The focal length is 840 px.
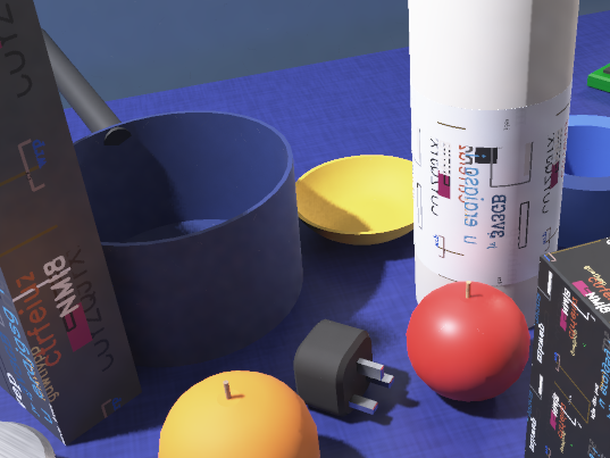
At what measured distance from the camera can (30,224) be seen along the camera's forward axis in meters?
0.410

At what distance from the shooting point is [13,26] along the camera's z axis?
37.0cm

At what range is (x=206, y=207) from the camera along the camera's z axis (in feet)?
2.132

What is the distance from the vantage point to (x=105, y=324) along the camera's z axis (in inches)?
18.40

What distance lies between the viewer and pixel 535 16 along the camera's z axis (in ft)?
1.342

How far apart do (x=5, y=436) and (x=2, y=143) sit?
0.522ft

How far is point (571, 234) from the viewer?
22.91 inches

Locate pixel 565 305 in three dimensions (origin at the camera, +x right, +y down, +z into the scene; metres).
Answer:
(0.097, 0.029, 0.316)

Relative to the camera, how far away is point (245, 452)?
1.239 feet

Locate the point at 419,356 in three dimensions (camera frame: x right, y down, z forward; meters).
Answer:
(0.062, 0.069, 0.458)

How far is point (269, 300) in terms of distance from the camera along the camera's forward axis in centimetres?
53.2

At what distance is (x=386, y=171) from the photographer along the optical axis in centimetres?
66.2

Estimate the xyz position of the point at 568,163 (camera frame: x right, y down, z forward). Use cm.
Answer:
(20.4, -5.1, 65.2)
